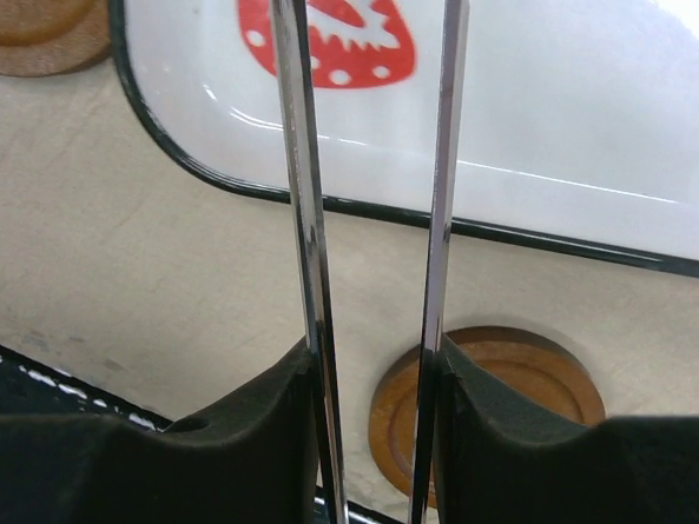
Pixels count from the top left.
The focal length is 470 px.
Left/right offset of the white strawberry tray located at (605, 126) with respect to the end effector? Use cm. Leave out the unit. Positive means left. -8.0
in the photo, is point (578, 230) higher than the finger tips yes
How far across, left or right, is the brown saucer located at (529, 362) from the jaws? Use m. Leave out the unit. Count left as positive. -0.065
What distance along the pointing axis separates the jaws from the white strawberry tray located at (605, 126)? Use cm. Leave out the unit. 6.2
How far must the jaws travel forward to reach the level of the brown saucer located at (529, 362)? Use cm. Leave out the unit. 1.7
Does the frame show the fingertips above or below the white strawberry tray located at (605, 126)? below
